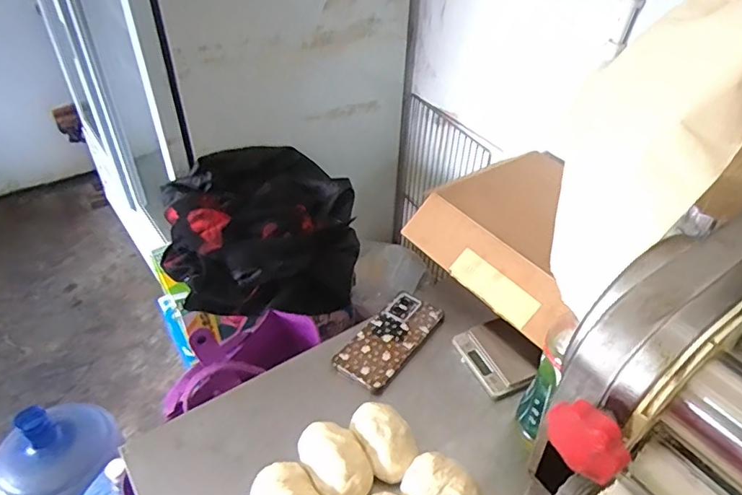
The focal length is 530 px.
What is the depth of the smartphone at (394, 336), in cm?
72.6
